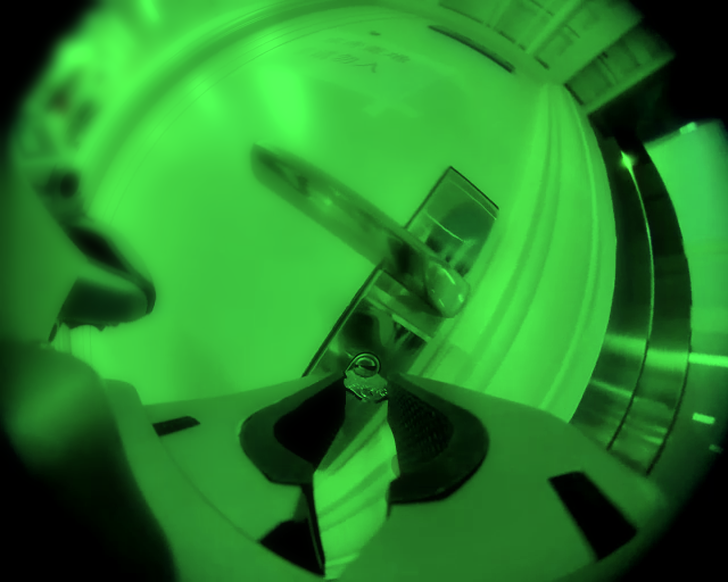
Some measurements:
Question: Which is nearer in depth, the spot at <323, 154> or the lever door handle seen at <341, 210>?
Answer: The lever door handle seen at <341, 210>

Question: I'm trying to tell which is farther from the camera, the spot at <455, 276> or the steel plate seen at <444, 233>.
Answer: The steel plate seen at <444, 233>

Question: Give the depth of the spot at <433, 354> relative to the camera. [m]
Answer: ~0.138 m

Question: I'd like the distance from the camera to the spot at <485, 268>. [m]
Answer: ~0.143 m

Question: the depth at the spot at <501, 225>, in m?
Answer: ~0.145 m

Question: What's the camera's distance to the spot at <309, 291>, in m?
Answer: ~0.135 m

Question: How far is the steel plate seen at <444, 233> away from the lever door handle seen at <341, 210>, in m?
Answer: ~0.105 m

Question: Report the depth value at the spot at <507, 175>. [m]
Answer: ~0.149 m

